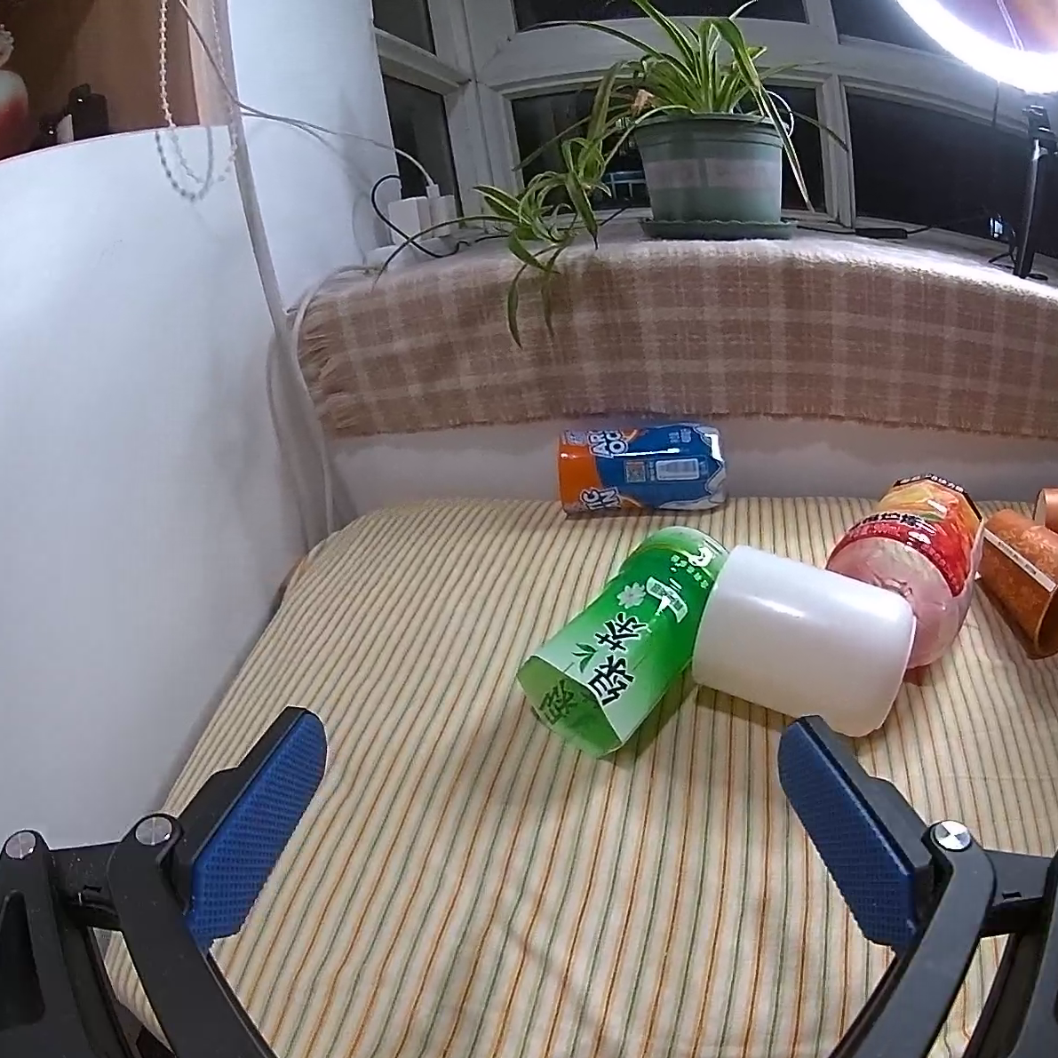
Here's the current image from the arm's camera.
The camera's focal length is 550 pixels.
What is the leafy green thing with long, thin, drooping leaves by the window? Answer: A potted plant
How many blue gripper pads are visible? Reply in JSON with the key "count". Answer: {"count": 2}
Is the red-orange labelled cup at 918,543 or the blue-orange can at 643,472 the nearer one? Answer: red-orange labelled cup
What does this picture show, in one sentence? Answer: A gripper with two blue-padded jaws faces a striped cloth surface with several colourful containers lying on it, in front of a window ledge that holds a potted plant.
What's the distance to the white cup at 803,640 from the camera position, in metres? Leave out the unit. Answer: 0.215
